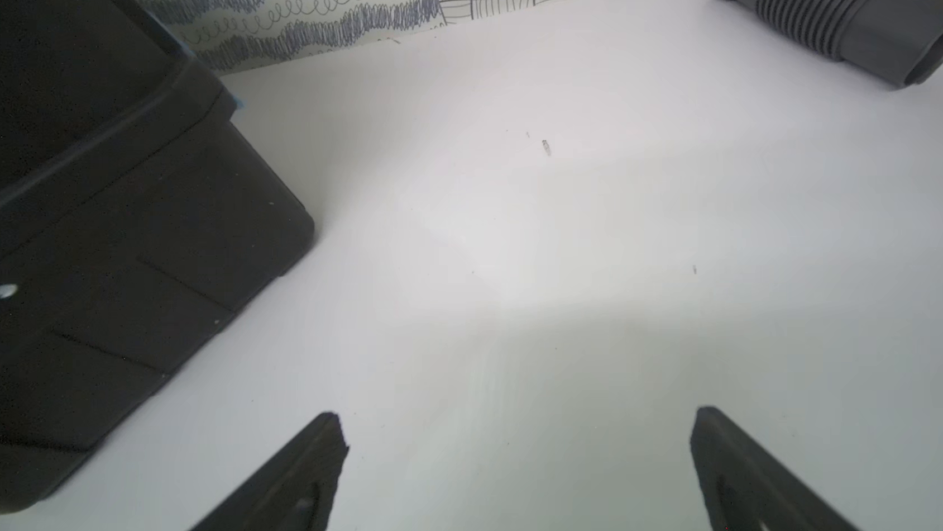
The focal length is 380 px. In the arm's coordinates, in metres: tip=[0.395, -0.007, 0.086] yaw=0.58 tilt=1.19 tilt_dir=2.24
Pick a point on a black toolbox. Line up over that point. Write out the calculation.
Black toolbox: pixel (145, 223)
Spot straight below the gripper: (551, 481)
Gap right in the image ≈ -0.165 m
Gap up in the image ≈ 0.081 m
Image right, in the arm's axes = (cos(yaw), sin(yaw)) = (cos(0.58), sin(0.58)) = (0.836, 0.548)
Image up, in the arm's axes = (-sin(yaw), cos(yaw)) = (-0.548, 0.836)
Move = gap right · image right + gap up · image up = -0.165 · (0.836, 0.548) + 0.081 · (-0.548, 0.836) = (-0.182, -0.023) m
Target = tip + move = (0.395, -0.007) + (-0.182, -0.023) = (0.213, -0.030) m
Distance to move = √((-0.182)² + (-0.023)²) = 0.183 m
Lined up to begin with (within 0.02 m)? 0.183 ≥ 0.02, so no
